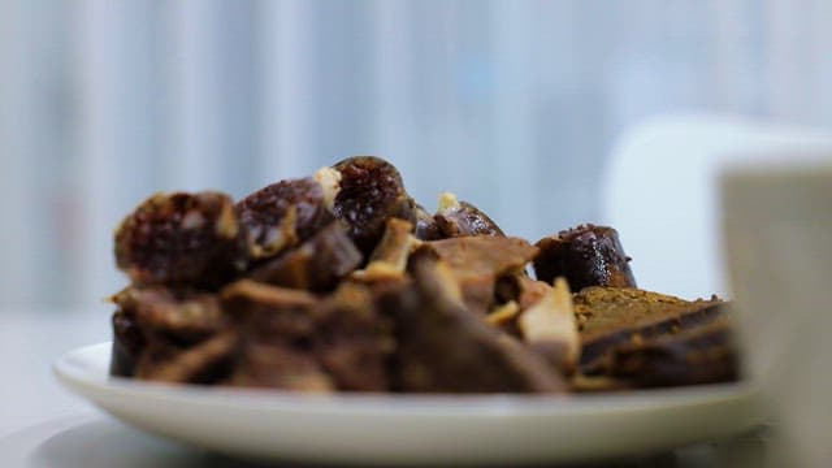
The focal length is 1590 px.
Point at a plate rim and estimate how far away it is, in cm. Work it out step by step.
Position in the image: (390, 404)
Edges: (57, 378), (759, 415)
Apparent size = √((759 − 57)² + (415 − 378)²) = 703 px
Real size ≈ 19.7 cm
Distance from the camera = focal length × real size ÷ apparent size = 1590 × 19.7 ÷ 703 = 44.6 cm
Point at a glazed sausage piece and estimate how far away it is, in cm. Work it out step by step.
Position in the image: (181, 241)
Edges: (116, 247), (241, 235)
Apparent size = √((241 − 116)² + (247 − 235)²) = 126 px
Real size ≈ 4.1 cm
Distance from the camera = focal length × real size ÷ apparent size = 1590 × 4.1 ÷ 126 = 51.7 cm
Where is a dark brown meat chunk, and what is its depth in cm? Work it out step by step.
Position in the image: (455, 342)
Edges: (386, 295), (562, 390)
Apparent size = √((562 − 386)² + (390 − 295)²) = 200 px
Real size ≈ 5.8 cm
Distance from the camera = focal length × real size ÷ apparent size = 1590 × 5.8 ÷ 200 = 46.1 cm
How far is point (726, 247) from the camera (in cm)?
47.3
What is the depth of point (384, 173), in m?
0.61
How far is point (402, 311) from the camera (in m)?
0.47
